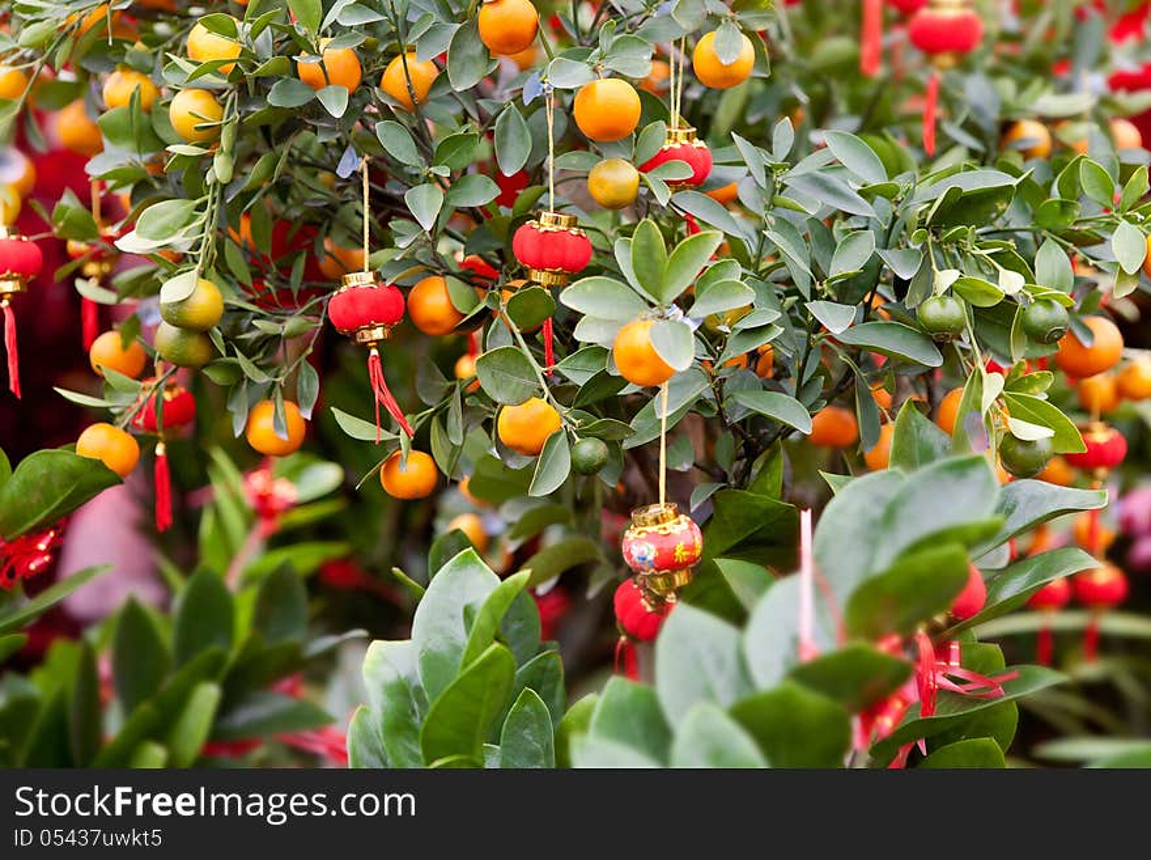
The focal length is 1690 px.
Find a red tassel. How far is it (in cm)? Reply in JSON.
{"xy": [385, 395], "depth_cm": 87.3}
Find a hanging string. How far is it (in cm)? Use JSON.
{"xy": [551, 145], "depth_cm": 82.3}
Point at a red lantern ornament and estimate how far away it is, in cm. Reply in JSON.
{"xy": [369, 330], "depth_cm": 84.9}
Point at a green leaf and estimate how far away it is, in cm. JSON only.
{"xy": [449, 618], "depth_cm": 82.7}
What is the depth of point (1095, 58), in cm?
123.5
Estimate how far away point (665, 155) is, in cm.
86.9
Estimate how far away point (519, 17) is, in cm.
82.0
